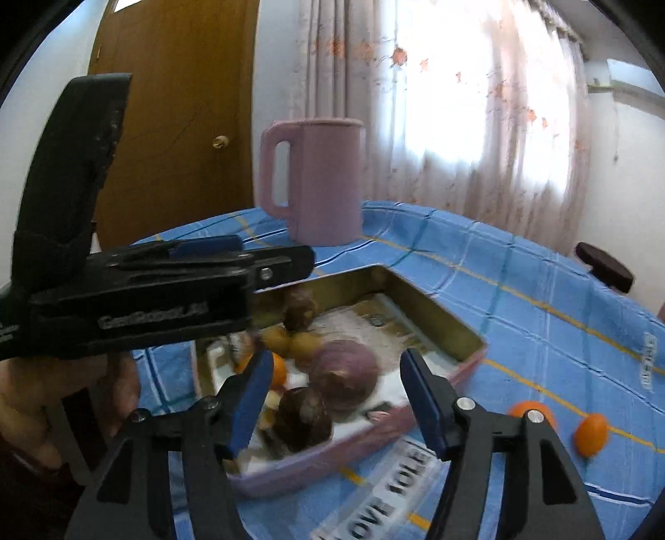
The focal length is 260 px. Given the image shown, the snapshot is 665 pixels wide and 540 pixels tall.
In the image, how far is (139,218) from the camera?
0.794 meters

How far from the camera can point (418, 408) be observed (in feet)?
0.289

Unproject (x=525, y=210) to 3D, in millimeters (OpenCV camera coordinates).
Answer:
(1268, -504, 1294)

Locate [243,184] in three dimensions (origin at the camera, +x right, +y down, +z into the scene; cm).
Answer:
(-39.4, -43.6, 98.7)

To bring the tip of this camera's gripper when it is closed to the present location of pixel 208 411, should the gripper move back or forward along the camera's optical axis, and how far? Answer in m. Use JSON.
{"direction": "back", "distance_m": 0.059}

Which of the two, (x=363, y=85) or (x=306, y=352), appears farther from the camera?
(x=363, y=85)

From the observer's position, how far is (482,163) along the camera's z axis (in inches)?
42.83

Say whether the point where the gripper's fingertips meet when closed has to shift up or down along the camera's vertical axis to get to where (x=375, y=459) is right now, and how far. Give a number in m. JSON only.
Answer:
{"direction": "down", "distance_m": 0.076}

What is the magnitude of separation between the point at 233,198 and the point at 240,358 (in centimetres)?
99.5

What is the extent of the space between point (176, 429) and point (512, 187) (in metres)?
1.702

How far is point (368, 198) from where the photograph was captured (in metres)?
1.060

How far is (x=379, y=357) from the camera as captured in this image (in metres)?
0.215

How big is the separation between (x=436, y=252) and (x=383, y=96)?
2.831 feet

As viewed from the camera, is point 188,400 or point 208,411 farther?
point 188,400

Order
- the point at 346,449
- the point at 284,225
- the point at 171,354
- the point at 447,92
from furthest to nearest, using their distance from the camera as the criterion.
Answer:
1. the point at 447,92
2. the point at 284,225
3. the point at 171,354
4. the point at 346,449

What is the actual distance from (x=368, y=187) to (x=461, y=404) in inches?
42.31

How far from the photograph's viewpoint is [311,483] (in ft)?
0.396

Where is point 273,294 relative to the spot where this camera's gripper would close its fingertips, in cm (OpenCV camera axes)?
(-5.7, -2.9, 9.6)

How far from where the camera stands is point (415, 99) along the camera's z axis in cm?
85.1

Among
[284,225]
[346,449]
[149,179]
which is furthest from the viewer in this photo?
[149,179]

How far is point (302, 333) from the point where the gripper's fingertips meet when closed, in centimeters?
8.1

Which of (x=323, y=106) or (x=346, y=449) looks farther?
(x=323, y=106)

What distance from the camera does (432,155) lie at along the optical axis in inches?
41.50

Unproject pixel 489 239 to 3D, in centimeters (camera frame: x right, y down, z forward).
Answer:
(24.9, -7.6, 35.3)

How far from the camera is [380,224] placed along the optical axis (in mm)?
474

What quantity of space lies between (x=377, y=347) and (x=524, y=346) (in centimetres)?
16.9

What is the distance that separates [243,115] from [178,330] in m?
1.095
